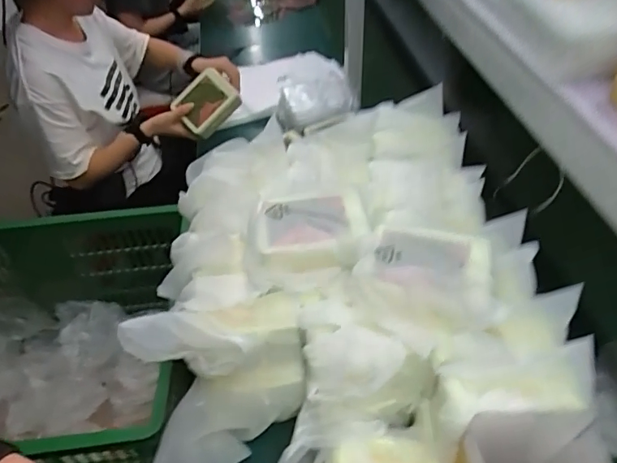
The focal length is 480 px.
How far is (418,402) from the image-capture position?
620 millimetres

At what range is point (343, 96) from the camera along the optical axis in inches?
45.42

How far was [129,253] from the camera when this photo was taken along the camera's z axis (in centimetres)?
100.6

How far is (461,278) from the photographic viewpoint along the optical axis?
510mm

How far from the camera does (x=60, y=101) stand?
3.377 feet

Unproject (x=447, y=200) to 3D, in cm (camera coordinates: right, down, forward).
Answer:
(20.5, -4.6, 70.7)

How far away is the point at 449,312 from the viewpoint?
20.25 inches

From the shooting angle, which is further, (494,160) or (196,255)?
(494,160)

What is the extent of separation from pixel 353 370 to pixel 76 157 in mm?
837

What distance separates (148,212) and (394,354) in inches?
24.12

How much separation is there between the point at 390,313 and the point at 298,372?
0.594 ft

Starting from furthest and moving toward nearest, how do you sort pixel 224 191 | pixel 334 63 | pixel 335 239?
pixel 334 63, pixel 224 191, pixel 335 239

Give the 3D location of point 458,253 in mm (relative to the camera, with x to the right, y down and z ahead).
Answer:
(169, 24, 543)

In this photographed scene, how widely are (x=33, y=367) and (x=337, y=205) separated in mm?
772

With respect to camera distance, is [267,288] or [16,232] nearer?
[267,288]

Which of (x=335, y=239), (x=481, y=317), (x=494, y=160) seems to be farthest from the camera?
(x=494, y=160)

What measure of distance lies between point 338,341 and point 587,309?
424mm

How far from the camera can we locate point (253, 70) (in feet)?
5.05

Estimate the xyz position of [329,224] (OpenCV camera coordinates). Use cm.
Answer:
(2.6, -0.9, 60.5)

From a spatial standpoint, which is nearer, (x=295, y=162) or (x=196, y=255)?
(x=196, y=255)

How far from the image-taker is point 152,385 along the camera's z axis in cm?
99.1

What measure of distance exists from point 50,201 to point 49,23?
17.93 inches

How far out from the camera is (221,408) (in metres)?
0.62
